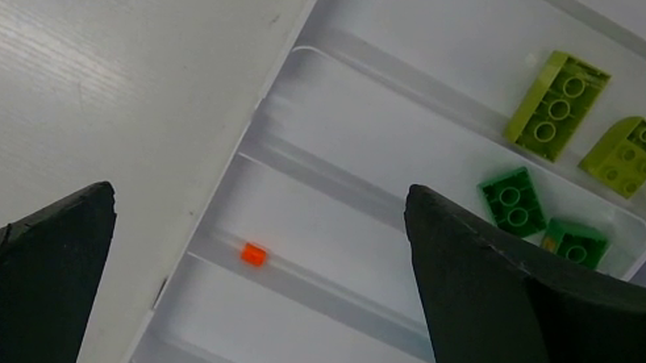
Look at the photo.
Input: To find the lime green lego near (569,86) in a copy of this photo flipped top-to-bottom, should you look on the right or left?
A) left B) right
Output: B
Input: Should someone behind the camera, looking the same way, grab the white tray near (425,37) with their right or left hand if they want to reach across their body?
A) left B) right
Output: A
